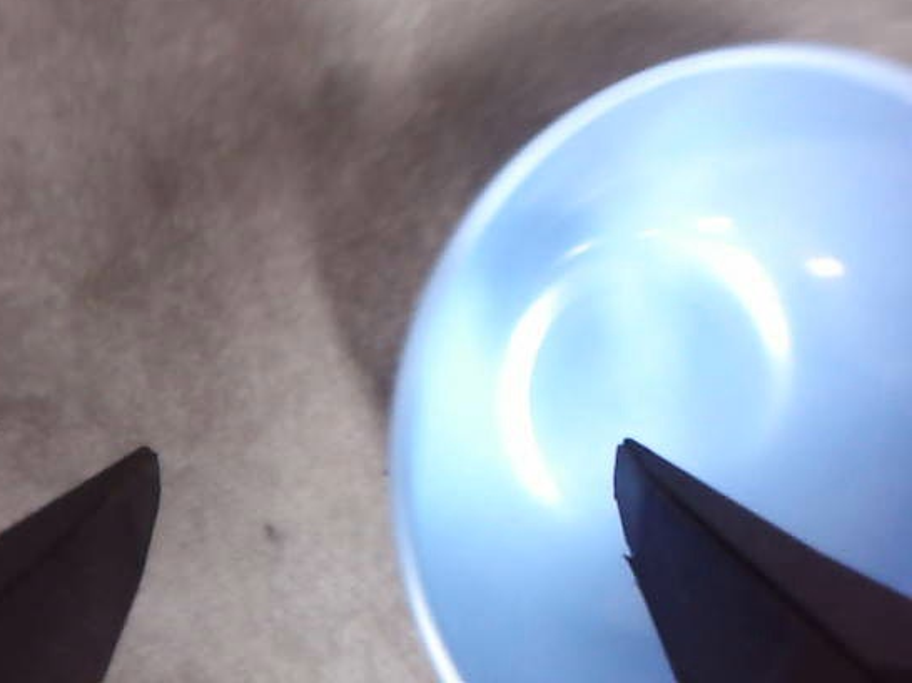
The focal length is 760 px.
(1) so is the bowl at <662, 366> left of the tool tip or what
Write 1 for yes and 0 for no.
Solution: 0
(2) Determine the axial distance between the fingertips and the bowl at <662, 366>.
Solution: 48 mm.
